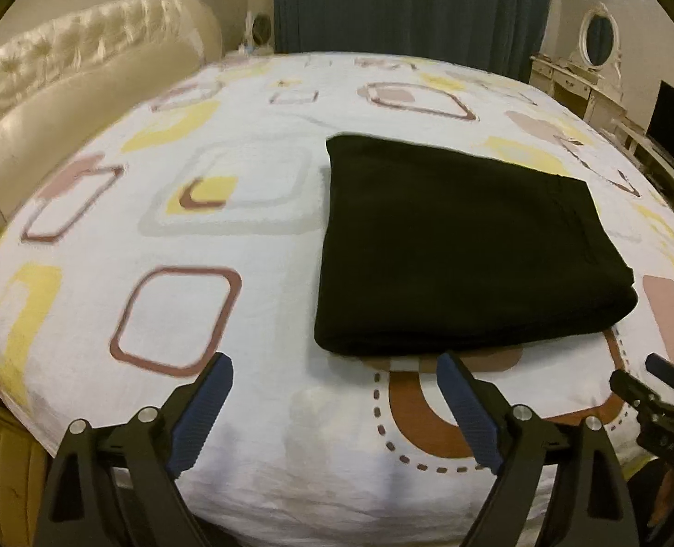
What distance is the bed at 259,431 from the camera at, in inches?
Approximately 5.4 inches.
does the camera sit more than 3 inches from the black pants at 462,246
Yes.
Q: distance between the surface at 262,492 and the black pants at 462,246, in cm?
Approximately 19.5 centimetres.
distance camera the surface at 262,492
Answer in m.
Approximately 0.114 metres.
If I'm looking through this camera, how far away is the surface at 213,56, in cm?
Approximately 111.3 centimetres.
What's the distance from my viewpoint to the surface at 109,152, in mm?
Approximately 432 millimetres.
